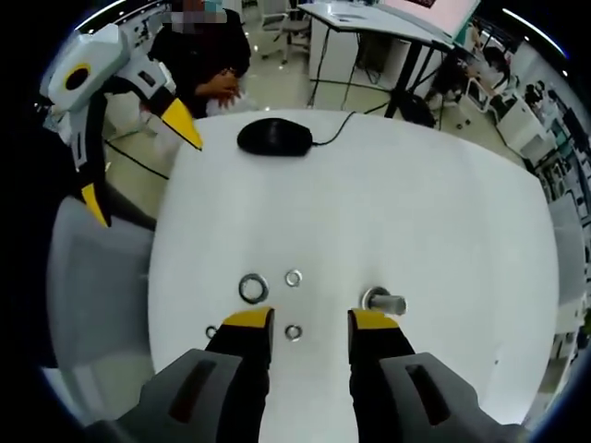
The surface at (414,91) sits 50 inches from the camera.
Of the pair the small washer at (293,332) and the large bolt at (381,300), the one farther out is the small washer.
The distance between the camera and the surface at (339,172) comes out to 10 inches.
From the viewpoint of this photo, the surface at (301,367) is 7 inches away.
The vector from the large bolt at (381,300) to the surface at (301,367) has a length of 5 inches.
